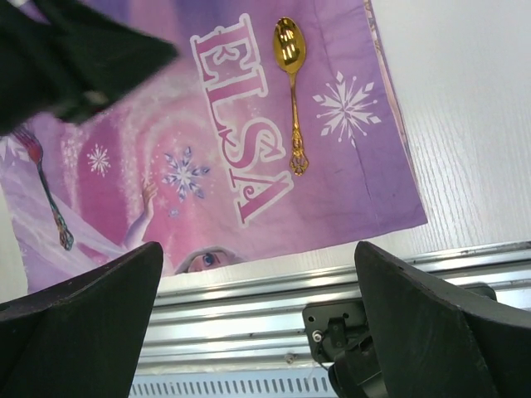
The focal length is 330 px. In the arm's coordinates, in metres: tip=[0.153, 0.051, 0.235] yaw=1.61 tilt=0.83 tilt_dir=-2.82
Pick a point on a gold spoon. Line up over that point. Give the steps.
Gold spoon: at (288, 39)
Spot straight below the gripper: (318, 203)
Gap right in the picture ~ -0.031 m
Gap up in the picture ~ 0.169 m
Picture right, in the arm's axes = (cos(yaw), sin(yaw)) = (cos(1.61), sin(1.61)) = (-0.039, 0.999)
Picture up, in the arm's axes = (-sin(yaw), cos(yaw)) = (-0.999, -0.039)
Move = gap right * picture right + gap up * picture up = -0.031 * (-0.039, 0.999) + 0.169 * (-0.999, -0.039) = (-0.168, -0.038) m
Target = tip + move = (0.153, 0.051) + (-0.168, -0.038) = (-0.015, 0.013) m
Length of the move = sqrt((-0.168)**2 + (-0.038)**2) = 0.172 m
Lined up before moving (within 0.02 m)? 0.172 >= 0.02, so no
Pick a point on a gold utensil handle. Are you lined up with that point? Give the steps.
Gold utensil handle: at (299, 162)
Spot straight below the gripper: (318, 203)
Gap right in the picture ~ -0.022 m
Gap up in the picture ~ 0.046 m
Picture right, in the arm's axes = (cos(yaw), sin(yaw)) = (cos(1.61), sin(1.61)) = (-0.039, 0.999)
Picture up, in the arm's axes = (-sin(yaw), cos(yaw)) = (-0.999, -0.039)
Move = gap right * picture right + gap up * picture up = -0.022 * (-0.039, 0.999) + 0.046 * (-0.999, -0.039) = (-0.045, -0.024) m
Target = tip + move = (0.153, 0.051) + (-0.045, -0.024) = (0.108, 0.027) m
Length of the move = sqrt((-0.045)**2 + (-0.024)**2) = 0.051 m
Lined up (within 0.02 m)? 0.051 >= 0.02, so no
